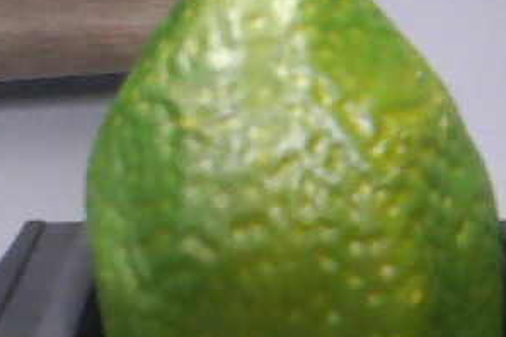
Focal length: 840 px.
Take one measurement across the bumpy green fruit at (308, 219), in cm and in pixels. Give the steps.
Real size ≈ 5.7 cm
Edges: (89, 219), (496, 219)
Size in the image = 496 - 89 = 407 px
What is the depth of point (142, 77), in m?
0.126
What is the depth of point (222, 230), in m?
0.103
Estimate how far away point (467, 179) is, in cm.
11.8
